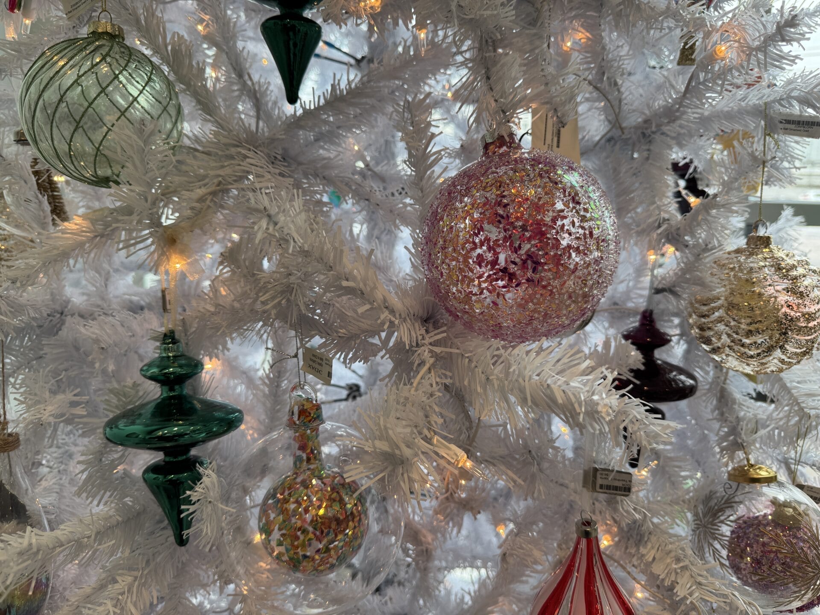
how far away is the clear glass ornament with confetti located at <519, 244> from the camera in this shot
(in centimetres) Leave out the unit. Answer: 33.9
Depth estimate for the pale green ribbed ball ornament located at <95, 103>, please. (in centimetres) Leave out the unit. Answer: 40.7
Need to know the nearer one: the dark green cone ornament located at <172, 431> or the dark purple finial ornament located at <654, 371>. Answer: dark green cone ornament
What's the distance from my viewpoint to the paper price tag located at <555, 134>? (in centimetres) Leave out the unit. Answer: 48.4
How much more remote from the camera is pixel <779, 528> than pixel <512, 280>? (in centimetres) Leave out the unit. Answer: 14.5
Pixel <617, 189> closer than 130 cm to the lens? (yes/no) Answer: yes
